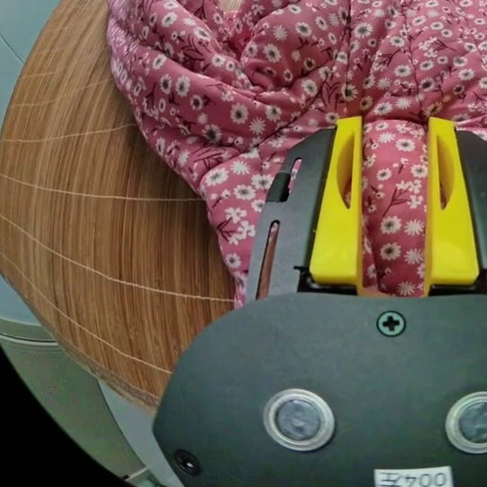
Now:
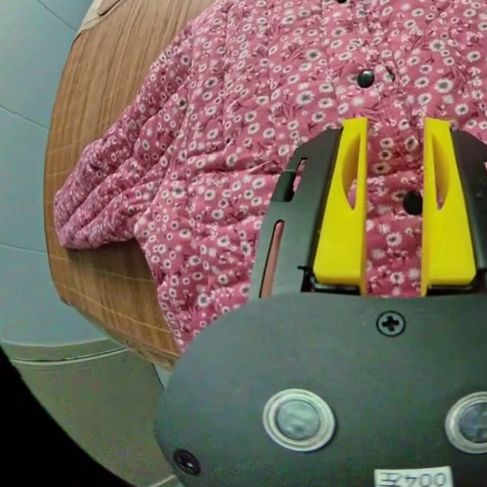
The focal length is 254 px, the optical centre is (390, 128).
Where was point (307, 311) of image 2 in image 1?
on the gripper
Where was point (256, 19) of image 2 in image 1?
out of view
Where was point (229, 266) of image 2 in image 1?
hidden
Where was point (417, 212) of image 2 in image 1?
out of view
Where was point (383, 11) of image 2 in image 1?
out of view
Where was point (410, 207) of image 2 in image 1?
out of view
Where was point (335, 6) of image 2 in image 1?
out of view
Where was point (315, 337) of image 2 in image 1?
on the gripper
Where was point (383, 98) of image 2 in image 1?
out of view
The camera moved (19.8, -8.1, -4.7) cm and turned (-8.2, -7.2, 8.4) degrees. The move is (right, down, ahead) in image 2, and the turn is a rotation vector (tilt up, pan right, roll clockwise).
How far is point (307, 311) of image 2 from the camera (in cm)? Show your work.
Same point in image 1: it moves with the camera, so can't triangulate
Estimated depth: about 4.8 cm
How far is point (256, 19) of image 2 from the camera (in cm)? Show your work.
Same point in image 1: out of view, so can't triangulate
Estimated depth: about 25.1 cm
